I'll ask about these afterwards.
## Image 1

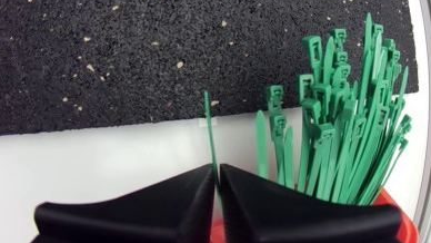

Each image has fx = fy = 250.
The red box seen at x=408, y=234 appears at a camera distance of 13.7cm.
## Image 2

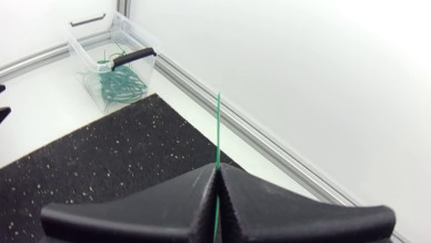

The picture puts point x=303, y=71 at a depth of 50.8cm.
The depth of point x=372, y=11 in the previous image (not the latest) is 23.2cm.
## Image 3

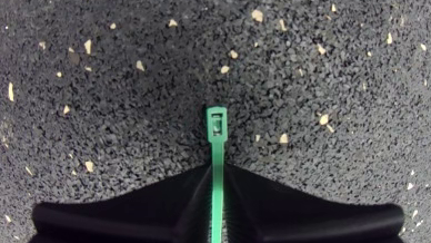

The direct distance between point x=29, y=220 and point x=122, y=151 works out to 9.3cm.
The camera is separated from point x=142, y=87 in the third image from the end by 17.0cm.
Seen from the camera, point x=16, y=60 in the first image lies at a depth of 13.8cm.
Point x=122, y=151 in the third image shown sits 11.2cm from the camera.
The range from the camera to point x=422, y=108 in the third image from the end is 31.0cm.
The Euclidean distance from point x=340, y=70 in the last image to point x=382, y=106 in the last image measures 3.4cm.
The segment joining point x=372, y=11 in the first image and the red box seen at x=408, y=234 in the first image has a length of 23.7cm.
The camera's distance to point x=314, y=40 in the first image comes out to 10.6cm.
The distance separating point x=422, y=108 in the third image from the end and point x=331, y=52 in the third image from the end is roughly 34.2cm.
